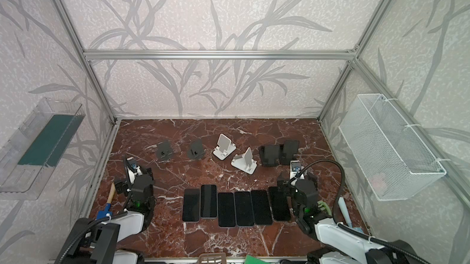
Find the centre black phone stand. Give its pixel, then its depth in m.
(268, 152), 1.005 m
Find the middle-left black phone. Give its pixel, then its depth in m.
(191, 198), 0.936 m
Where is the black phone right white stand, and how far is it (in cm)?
(262, 208), 89.9 cm
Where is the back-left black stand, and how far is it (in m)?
(195, 151), 1.048 m
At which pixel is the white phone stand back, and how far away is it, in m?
(225, 148), 1.037 m
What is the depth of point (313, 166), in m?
1.051
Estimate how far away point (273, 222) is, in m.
0.878
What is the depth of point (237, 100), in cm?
120.9
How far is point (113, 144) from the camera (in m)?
1.141
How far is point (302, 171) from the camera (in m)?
0.744
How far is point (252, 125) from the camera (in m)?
1.224
